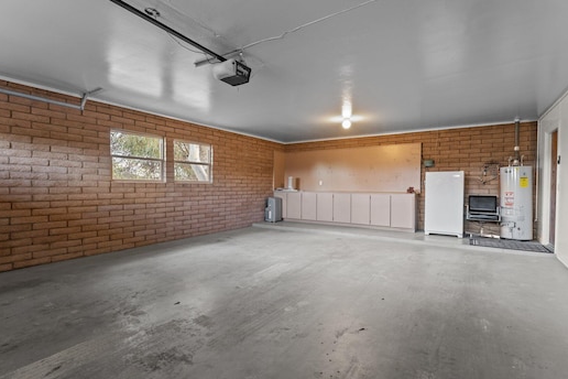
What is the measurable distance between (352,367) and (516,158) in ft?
22.4

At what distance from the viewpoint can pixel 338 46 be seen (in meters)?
3.08

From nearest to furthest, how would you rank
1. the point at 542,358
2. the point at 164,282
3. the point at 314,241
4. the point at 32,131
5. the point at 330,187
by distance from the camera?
the point at 542,358, the point at 164,282, the point at 32,131, the point at 314,241, the point at 330,187

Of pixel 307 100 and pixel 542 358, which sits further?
pixel 307 100

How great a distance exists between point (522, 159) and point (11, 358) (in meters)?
8.76

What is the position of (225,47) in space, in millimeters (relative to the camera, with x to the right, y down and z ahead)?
(-658, -1585, 3153)

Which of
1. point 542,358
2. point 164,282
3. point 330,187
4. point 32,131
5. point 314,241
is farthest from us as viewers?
point 330,187

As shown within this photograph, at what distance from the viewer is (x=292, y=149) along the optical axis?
32.6 feet

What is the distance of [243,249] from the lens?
18.4ft

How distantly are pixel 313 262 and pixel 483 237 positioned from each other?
14.7ft

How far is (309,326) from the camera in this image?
253 centimetres

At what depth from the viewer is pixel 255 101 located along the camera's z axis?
205 inches

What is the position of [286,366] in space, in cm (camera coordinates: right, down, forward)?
(2, 125, 197)

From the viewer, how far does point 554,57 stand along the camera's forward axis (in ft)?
10.7

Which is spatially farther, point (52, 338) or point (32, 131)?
point (32, 131)

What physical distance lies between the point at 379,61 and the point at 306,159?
20.4 ft

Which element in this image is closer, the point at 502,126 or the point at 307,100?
the point at 307,100

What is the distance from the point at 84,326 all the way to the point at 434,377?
2895mm

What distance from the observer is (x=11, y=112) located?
4.25m

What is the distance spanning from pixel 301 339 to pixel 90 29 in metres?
3.54

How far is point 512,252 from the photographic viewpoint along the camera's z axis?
5024 millimetres

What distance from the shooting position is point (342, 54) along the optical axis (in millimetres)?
3262

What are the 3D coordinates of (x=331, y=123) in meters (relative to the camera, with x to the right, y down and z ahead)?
(1.20, -1.63, 6.96)
